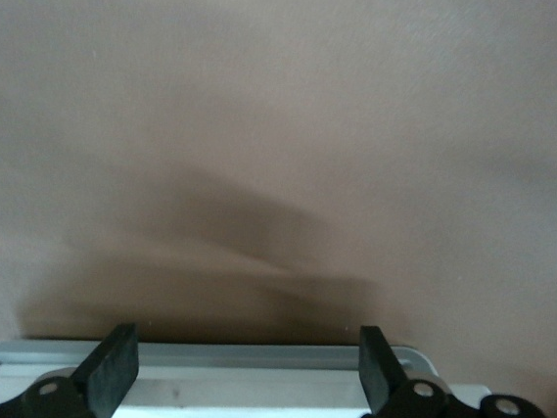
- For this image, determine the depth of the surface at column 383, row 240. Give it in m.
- about 0.21 m
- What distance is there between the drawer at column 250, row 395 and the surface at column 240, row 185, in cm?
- about 10 cm
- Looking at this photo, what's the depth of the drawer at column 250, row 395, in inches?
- about 7 in
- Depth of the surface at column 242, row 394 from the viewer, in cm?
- about 18 cm
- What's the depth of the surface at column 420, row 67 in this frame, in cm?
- about 17 cm
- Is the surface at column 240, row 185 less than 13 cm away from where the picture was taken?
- no
